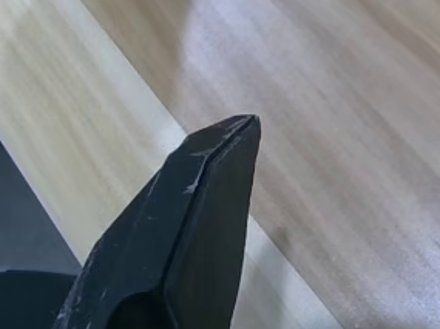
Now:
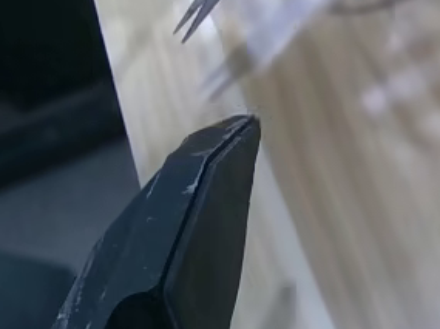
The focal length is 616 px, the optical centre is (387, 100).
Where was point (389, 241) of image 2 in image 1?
[302, 131]
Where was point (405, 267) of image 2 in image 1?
[325, 152]
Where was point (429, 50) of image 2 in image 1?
out of view
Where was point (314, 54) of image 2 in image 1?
out of view
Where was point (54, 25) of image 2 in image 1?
out of view
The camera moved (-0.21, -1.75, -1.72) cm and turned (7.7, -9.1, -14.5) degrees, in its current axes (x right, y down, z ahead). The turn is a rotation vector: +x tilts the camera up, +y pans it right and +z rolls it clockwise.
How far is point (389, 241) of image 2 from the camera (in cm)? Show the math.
Match in image 1: (302, 131)
Lens distortion: small
Corrected for the turn = (302, 131) rotated by (-7.7, 9.1, 14.5) degrees = (383, 203)
Shift in y = 203 - 241 = -38 px
Pixels from centre = 203 - 100 = 103 px
Depth = (focal length * move down - pixels from centre * move ahead) / shift = (616 * (-1.75) - 103 * (-1.72)) / (-38) = (-1078 - (-177.16)) / (-38) = -900.84 / (-38) = 23.7 cm
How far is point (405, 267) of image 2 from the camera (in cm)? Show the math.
Match in image 1: (325, 152)
Lens distortion: small
Corrected for the turn = (325, 152) rotated by (-7.7, 9.1, 14.5) degrees = (400, 230)
Shift in y = 230 - 267 = -37 px
Pixels from centre = 230 - 100 = 130 px
Depth = (focal length * move down - pixels from centre * move ahead) / shift = (616 * (-1.75) - 130 * (-1.72)) / (-37) = (-1078 - (-223.6)) / (-37) = -854.4 / (-37) = 23.1 cm
